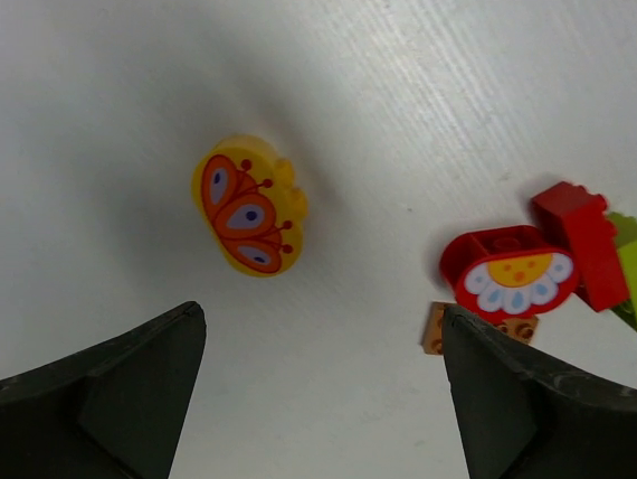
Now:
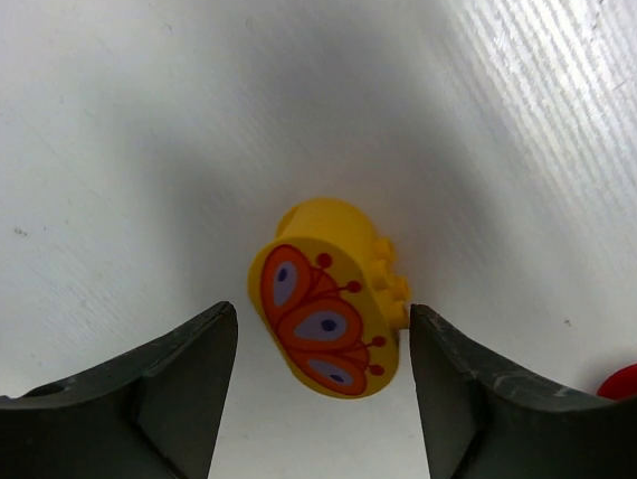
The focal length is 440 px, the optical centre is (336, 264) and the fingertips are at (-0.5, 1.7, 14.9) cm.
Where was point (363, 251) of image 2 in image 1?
[272, 158]
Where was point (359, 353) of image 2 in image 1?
[274, 236]
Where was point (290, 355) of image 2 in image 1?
[223, 244]
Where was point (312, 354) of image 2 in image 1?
[240, 241]
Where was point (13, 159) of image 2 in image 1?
out of view
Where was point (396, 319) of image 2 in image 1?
[299, 211]
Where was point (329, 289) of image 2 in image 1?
[251, 186]
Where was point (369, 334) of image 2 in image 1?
[280, 219]
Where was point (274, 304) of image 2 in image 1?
[211, 203]
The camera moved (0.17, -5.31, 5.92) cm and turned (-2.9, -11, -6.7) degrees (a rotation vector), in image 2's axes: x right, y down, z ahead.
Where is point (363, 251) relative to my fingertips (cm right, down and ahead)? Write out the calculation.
In image 1: (272, 158)
Lens distortion: small
Without the rotation = (272, 158) rotated by (2.9, 11, 6.7) degrees = (371, 133)
Parallax in y = 133 - 251 = -118 px
Pixels from centre = 133 - 264 = -131 px
Depth = (focal length · move down - pixels from centre · move ahead) / parallax = (440 · (-5.31) - (-131) · 5.92) / (-118) = (-2336.4 - (-775.52)) / (-118) = -1560.88 / (-118) = 13.2 cm
Right of the camera = (x - centre x) · depth / focal length = (363 - 336) · 13.2 / 440 = 0.8 cm
Down from the camera = (y - centre y) · depth / focal length = (251 - 264) · 13.2 / 440 = -0.4 cm
From the fingertips = (right, down, depth) - fingertips = (0.8, -0.4, 13.2) - (-0.5, 1.7, 14.9) = (1.3, -2.1, -1.7) cm
Would the fingertips close on that exact spot? no
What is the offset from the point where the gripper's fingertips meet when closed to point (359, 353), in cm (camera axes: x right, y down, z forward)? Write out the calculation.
In image 1: (274, 236)
Lens distortion: small
Without the rotation = (274, 236) rotated by (2.9, 11, 6.7) degrees = (364, 212)
Parallax in y = 212 - 353 = -141 px
Pixels from centre = 212 - 264 = -52 px
Depth = (focal length · move down - pixels from centre · move ahead) / parallax = (440 · (-5.31) - (-52) · 5.92) / (-141) = (-2336.4 - (-307.84)) / (-141) = -2028.56 / (-141) = 14.4 cm
Right of the camera = (x - centre x) · depth / focal length = (359 - 336) · 14.4 / 440 = 0.8 cm
Down from the camera = (y - centre y) · depth / focal length = (353 - 264) · 14.4 / 440 = 2.9 cm
From the fingertips = (right, down, depth) - fingertips = (0.8, 2.9, 14.4) - (-0.5, 1.7, 14.9) = (1.3, 1.2, -0.5) cm
Would the fingertips close on that exact spot? yes
